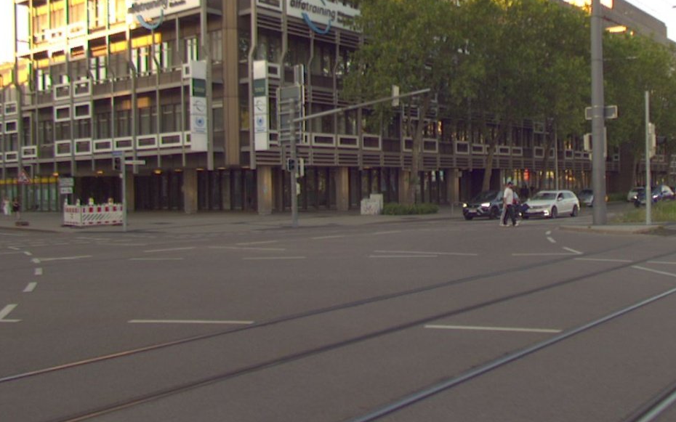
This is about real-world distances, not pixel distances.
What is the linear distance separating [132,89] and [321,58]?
12512 mm

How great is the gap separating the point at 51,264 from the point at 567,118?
127ft

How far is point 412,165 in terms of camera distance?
184ft

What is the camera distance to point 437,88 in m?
50.8

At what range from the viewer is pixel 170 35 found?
47.2 metres

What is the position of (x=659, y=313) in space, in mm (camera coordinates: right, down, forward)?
(3803, 1182, 8318)

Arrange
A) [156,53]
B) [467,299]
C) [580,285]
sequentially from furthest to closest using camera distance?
[156,53] > [580,285] > [467,299]

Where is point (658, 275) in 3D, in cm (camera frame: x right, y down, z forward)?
(539, 106, 1181)

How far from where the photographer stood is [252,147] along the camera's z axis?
43.5 m

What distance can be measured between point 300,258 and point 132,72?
115 ft

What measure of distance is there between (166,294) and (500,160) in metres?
58.2

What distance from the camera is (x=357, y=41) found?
166 ft

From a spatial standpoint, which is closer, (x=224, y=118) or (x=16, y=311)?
(x=16, y=311)

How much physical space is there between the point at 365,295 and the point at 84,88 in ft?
168

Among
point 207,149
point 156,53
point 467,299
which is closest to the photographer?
point 467,299

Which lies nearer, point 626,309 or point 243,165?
point 626,309

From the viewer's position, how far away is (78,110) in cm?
5437

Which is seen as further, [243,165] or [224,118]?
[224,118]

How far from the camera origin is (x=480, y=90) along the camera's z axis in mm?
48180

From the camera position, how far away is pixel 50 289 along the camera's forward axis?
12.5 m

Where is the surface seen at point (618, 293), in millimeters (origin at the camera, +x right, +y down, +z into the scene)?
(3933, 1120, 9878)

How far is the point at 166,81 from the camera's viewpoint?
47506mm

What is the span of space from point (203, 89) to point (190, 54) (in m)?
6.62
